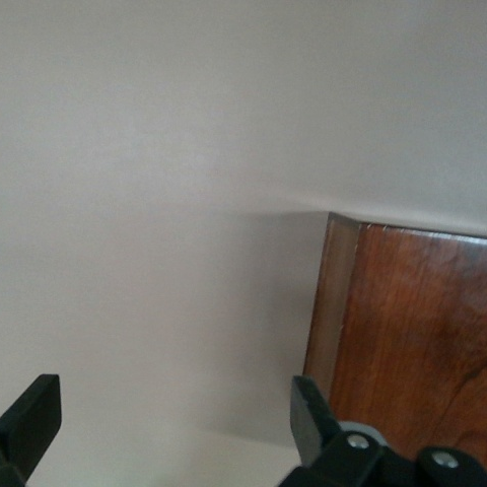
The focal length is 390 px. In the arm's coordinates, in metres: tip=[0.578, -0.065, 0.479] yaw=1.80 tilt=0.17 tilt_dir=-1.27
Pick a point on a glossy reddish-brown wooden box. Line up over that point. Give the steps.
Glossy reddish-brown wooden box: at (414, 357)
Spot straight below the gripper: (245, 255)
Error right in the image ≈ 0.187 m
Error up in the image ≈ -0.082 m
Image right, in the arm's axes = (cos(yaw), sin(yaw)) = (cos(1.80), sin(1.80)) = (-0.227, 0.974)
Image up, in the arm's axes = (-sin(yaw), cos(yaw)) = (-0.974, -0.227)
Move = error right · image right + error up · image up = 0.187 · (-0.227, 0.974) + (-0.082) · (-0.974, -0.227) = (0.037, 0.201) m
Target = tip + move = (0.578, -0.065) + (0.037, 0.201) = (0.615, 0.136) m
Length of the move = √(0.037² + 0.201²) = 0.204 m
Lined up before moving (within 0.02 m)? 0.204 ≥ 0.02, so no
